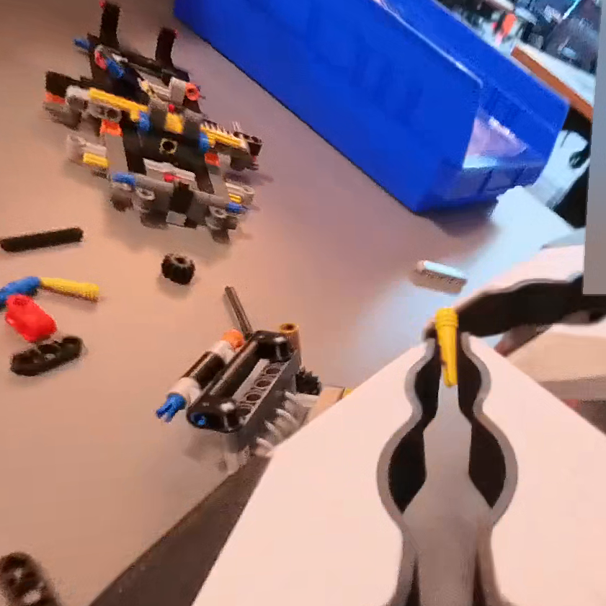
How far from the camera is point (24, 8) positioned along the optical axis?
43.8 cm

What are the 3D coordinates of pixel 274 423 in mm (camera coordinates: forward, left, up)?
(207, 8, -43)

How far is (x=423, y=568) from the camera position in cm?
19.5

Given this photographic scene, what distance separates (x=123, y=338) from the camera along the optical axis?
23.9 cm

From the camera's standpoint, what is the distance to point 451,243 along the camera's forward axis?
443 millimetres

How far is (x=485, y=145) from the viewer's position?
0.534 meters

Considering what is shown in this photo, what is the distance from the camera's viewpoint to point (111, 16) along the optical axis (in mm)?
439

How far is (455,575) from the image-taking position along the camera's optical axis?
0.198 m

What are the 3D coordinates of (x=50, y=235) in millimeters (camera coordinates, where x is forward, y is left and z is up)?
(263, 91, 22)

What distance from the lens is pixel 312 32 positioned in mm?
466

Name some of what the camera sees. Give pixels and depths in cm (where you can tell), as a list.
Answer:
- small yellow pin (447, 346)
- table (355, 282): 33.9 cm
- half-built model (153, 140): 33.9 cm

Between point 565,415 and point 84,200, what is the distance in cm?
25.4
